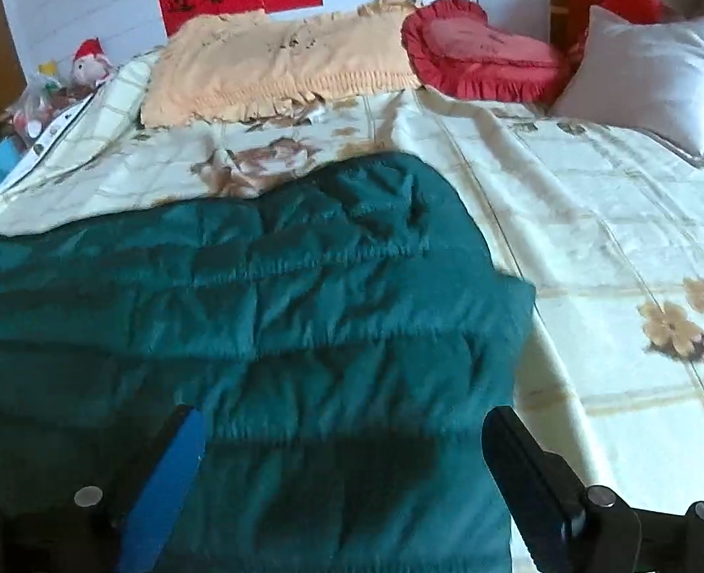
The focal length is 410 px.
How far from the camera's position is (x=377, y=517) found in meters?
0.114

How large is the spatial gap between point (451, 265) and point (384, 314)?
0.042 metres

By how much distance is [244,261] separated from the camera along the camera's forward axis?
0.193 m

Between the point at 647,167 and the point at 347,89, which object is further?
the point at 347,89

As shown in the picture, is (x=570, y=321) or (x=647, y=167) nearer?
(x=570, y=321)

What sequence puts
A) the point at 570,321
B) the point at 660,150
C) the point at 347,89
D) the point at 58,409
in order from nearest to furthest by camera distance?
1. the point at 58,409
2. the point at 570,321
3. the point at 660,150
4. the point at 347,89

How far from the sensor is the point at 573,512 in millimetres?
63

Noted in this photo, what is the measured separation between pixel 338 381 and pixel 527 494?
0.275ft

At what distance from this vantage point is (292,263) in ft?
0.616

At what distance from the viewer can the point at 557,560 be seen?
2.37 inches

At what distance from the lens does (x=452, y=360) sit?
5.94 inches

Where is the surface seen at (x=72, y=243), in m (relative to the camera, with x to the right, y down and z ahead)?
(-0.188, -0.031, 0.229)

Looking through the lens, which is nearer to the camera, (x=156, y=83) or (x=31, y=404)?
(x=31, y=404)

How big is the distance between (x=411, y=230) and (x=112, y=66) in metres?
1.320

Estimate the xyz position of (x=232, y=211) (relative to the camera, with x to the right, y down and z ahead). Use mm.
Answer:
(-71, -45, 236)

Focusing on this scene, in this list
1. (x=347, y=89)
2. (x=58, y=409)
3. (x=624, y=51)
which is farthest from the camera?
(x=347, y=89)

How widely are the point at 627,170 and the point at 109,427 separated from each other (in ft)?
1.772

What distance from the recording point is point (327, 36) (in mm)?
810

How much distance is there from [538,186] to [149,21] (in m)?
1.214

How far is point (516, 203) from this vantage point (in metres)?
0.353

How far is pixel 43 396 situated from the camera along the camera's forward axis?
0.485 feet

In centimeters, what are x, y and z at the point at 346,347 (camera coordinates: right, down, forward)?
(-0.2, 2.3, 15.7)

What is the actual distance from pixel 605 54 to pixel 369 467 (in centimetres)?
85.2
